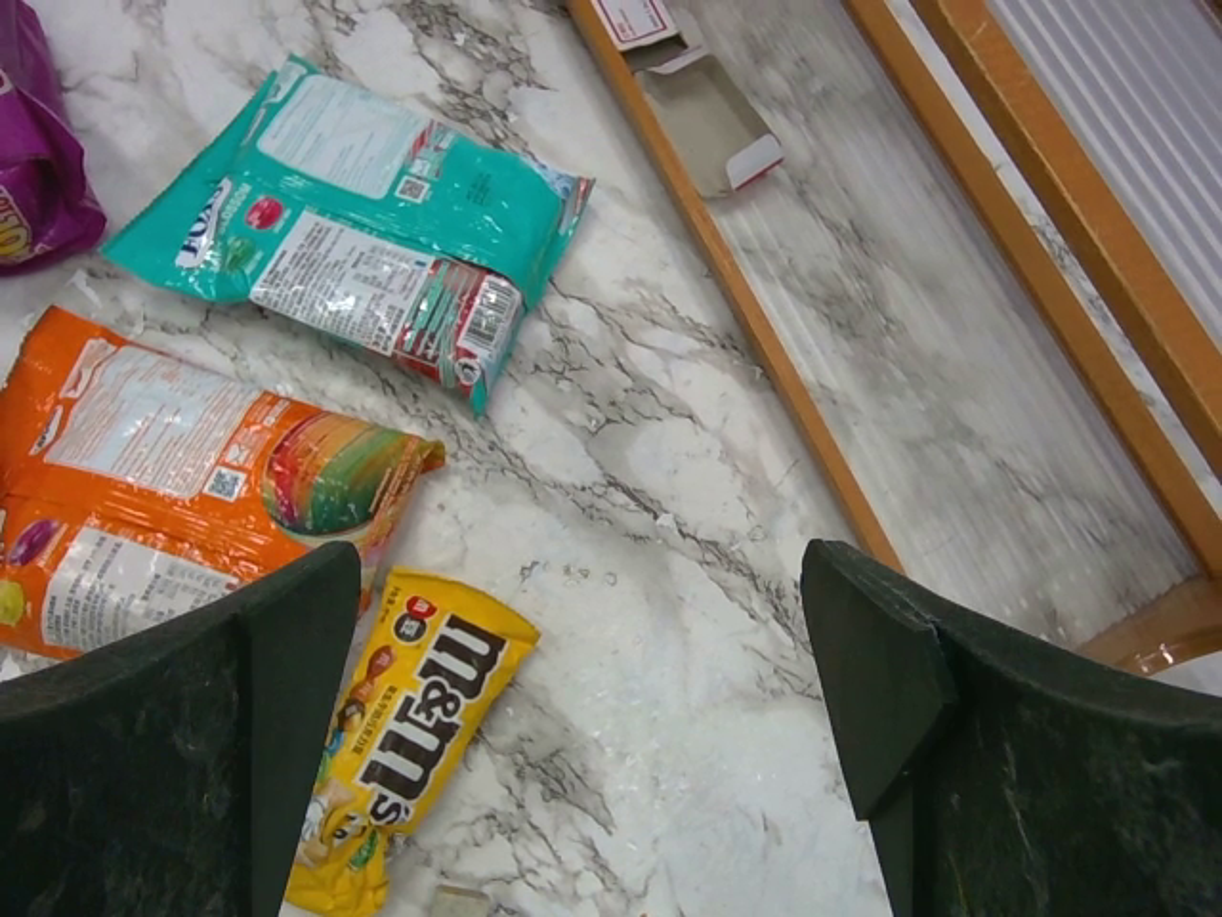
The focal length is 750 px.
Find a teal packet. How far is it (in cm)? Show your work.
Pixel: (340, 211)
Edge pixels: (196, 158), (536, 301)
Span in pixels = √((536 - 196)² + (301 - 158)²) = 369 px
Physical span ≈ 16.1 cm
Distance = focal length × physical span / span in pixels = 750 × 16.1 / 369 = 32.7 cm
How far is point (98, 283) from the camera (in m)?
0.324
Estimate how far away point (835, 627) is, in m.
0.130
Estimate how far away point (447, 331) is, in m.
0.316
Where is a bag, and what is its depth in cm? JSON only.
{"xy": [163, 482], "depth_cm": 27.2}
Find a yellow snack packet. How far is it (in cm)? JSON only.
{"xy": [447, 648], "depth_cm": 28.8}
